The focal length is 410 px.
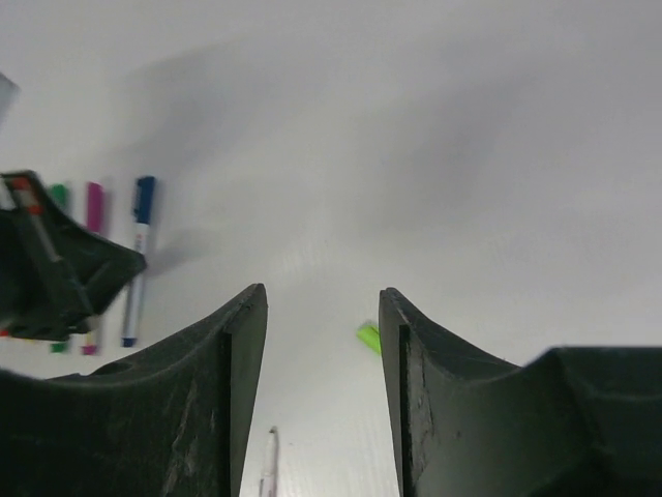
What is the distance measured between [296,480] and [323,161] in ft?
0.817

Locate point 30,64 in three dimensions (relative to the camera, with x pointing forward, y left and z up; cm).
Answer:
(37.7, 28.9, 16.9)

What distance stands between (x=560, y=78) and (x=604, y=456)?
379 millimetres

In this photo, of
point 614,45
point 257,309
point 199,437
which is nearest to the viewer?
point 199,437

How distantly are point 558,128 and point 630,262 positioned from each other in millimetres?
119

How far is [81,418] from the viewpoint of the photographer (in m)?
0.041

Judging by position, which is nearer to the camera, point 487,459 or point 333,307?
point 487,459

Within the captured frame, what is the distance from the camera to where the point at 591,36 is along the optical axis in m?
0.341

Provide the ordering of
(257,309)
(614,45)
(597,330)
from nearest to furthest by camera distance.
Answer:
(257,309) < (597,330) < (614,45)

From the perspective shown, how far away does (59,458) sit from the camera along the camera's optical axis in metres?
0.038

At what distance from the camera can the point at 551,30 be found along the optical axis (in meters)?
0.345

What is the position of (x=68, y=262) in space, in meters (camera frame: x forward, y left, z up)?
(0.236, 0.158, -0.010)

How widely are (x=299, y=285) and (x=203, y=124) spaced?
16.5 centimetres

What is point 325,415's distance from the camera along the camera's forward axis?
12.04 inches

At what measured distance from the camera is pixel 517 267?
0.314 meters

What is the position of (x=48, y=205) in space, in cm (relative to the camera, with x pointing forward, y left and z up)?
(22.9, 16.6, 2.3)

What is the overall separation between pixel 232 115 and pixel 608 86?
31.7 centimetres

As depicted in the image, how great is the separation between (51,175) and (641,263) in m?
0.494

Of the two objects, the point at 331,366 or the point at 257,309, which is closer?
the point at 257,309

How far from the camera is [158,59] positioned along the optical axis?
36.8cm

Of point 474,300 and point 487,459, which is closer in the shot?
point 487,459

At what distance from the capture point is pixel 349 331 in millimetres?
315

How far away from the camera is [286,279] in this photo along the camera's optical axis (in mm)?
325
